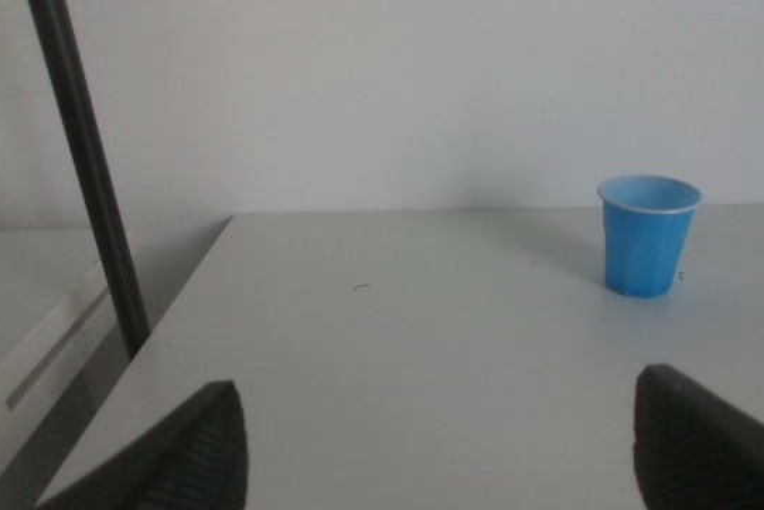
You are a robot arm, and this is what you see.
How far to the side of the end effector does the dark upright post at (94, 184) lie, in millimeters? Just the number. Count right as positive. -219
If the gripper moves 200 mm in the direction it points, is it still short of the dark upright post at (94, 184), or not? yes
